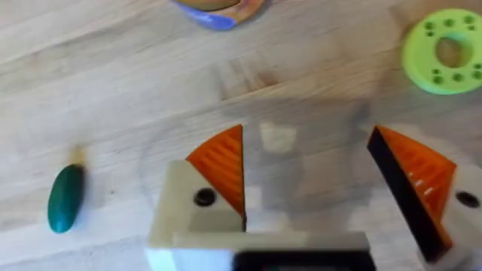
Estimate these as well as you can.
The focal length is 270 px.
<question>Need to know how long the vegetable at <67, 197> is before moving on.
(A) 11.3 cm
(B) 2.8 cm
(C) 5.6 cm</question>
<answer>A</answer>
